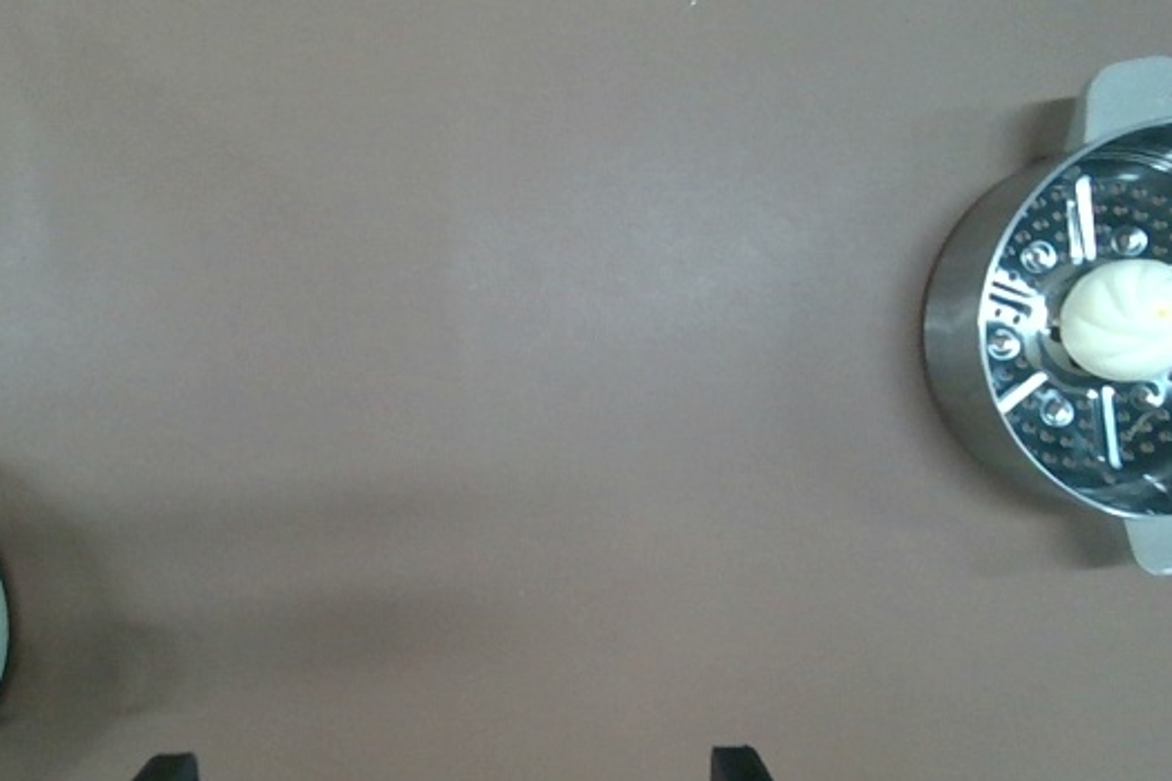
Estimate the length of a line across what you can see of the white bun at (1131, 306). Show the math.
Physical size ≈ 7.7 cm
Opposite edges: (1131, 260), (1131, 381)
Apparent size = 381 − 260 = 121 px
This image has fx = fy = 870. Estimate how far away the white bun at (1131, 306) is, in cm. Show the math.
Depth = focal length × physical size ÷ apparent size = 870 × 7.7 ÷ 121 = 55.4 cm
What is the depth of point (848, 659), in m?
0.606
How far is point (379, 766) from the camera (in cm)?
62.1
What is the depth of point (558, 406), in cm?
59.1
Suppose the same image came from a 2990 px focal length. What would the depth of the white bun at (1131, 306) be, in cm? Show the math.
Depth = focal length × physical size ÷ apparent size = 2990 × 7.7 ÷ 121 = 190.3 cm
